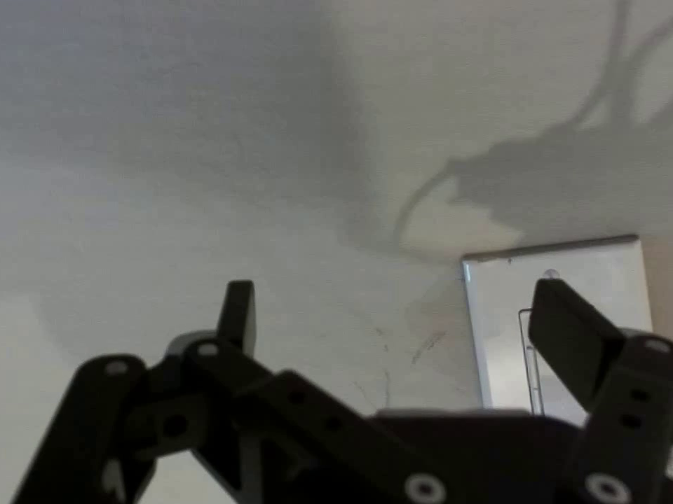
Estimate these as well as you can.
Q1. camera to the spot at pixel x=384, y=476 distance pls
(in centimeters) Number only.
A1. 7.2

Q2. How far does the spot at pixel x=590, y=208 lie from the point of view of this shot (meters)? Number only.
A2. 0.256

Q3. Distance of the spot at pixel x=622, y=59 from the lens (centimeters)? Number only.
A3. 24.5

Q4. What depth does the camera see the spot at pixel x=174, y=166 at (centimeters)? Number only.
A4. 31.7

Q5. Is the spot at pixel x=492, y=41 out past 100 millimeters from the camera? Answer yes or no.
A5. Yes.

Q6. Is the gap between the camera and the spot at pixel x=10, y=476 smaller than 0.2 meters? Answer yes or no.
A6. No.

